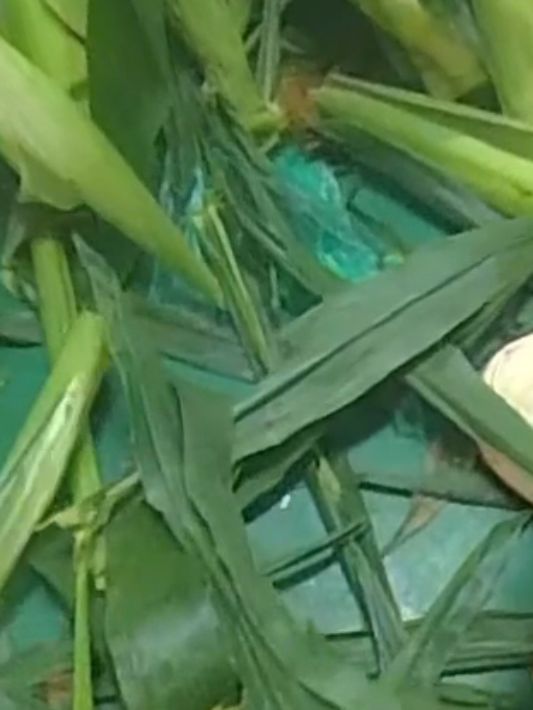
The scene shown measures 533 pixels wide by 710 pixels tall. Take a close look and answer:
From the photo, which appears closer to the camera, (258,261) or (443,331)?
(443,331)

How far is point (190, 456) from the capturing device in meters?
0.413

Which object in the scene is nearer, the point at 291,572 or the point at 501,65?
the point at 291,572

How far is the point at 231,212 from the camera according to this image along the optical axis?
50.5cm

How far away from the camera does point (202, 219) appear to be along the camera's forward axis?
514 mm

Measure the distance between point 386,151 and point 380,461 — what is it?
16.2 centimetres

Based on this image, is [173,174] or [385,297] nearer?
[385,297]

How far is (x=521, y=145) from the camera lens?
1.659 feet

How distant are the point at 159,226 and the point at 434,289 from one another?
13.6cm

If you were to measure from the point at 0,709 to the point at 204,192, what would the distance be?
0.858 feet

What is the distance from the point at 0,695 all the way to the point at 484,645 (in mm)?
191

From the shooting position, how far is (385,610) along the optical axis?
1.396 feet

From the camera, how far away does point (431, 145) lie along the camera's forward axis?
1.689 ft

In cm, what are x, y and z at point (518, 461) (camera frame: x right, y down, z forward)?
(10.5, 4.4, 43.0)

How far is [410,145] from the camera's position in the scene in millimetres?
518

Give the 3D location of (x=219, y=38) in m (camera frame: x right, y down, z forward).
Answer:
(-0.024, -0.163, 0.527)

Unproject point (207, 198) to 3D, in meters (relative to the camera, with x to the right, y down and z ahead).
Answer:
(-0.030, -0.078, 0.513)

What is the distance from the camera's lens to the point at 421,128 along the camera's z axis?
0.516m

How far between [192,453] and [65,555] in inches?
3.06

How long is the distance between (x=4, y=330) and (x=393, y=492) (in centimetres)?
20.8

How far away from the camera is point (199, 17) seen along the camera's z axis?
52.4 cm
